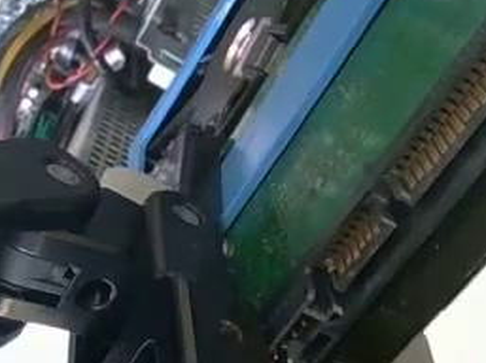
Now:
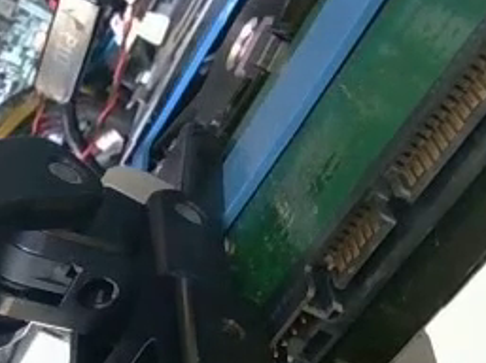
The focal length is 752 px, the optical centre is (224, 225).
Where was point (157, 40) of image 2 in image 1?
out of view
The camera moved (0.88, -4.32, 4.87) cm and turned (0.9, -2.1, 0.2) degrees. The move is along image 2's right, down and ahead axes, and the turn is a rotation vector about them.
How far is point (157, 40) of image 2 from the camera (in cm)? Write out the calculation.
Match in image 1: out of view, so can't triangulate
Depth by eye ~ 28.3 cm
